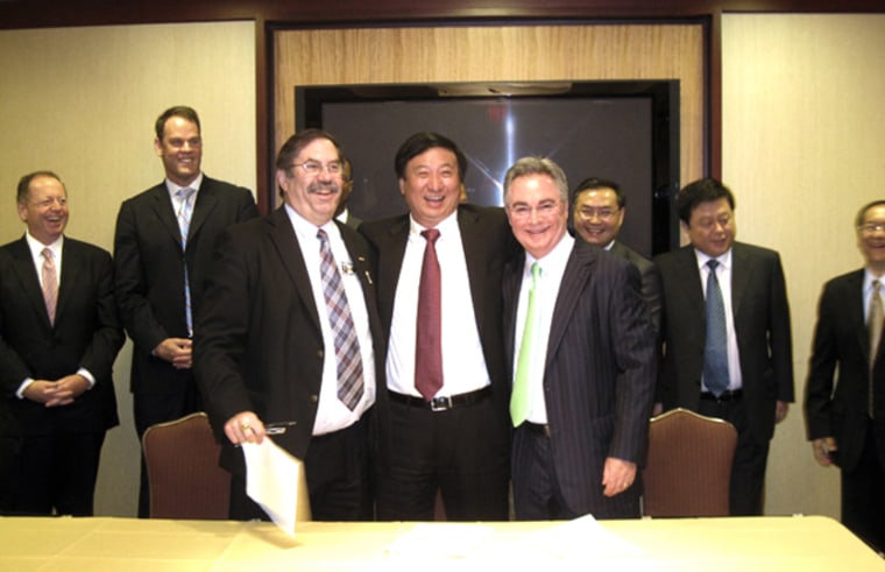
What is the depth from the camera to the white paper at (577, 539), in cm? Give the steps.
Edges: (530, 544), (632, 544)
Physical span parallel to the image plane: about 21.7 cm
Apparent span = 632 - 530 = 102 px
Focal length: about 810 px
Depth = focal length * physical span / apparent span = 810 * 21.7 / 102 = 172.3 cm
